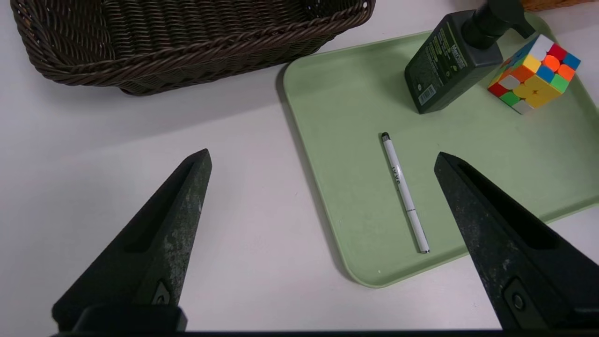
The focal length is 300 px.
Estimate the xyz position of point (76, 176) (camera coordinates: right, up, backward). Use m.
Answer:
(-0.228, -0.006, -0.306)

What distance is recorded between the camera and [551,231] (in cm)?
7.8

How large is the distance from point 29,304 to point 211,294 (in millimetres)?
161

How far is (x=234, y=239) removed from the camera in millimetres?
306

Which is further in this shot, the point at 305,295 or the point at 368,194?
the point at 368,194

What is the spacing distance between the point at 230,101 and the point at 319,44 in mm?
121

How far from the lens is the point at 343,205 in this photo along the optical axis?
32.5cm

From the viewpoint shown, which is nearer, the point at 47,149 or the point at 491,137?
the point at 47,149

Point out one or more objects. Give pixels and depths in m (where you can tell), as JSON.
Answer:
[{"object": "pen", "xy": [404, 192], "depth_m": 0.330}, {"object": "dark basket", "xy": [186, 41]}]

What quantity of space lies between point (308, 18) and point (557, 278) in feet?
1.234

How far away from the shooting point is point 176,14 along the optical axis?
0.358m

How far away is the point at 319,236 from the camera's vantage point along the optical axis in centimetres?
31.5

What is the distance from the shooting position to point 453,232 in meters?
0.329

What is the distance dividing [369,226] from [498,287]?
0.241 m

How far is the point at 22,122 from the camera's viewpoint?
316 millimetres

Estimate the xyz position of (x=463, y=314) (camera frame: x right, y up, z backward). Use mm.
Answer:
(170, -149, -309)

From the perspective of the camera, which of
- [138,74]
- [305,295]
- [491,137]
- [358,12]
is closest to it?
[138,74]

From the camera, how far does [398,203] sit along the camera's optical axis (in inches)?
13.09
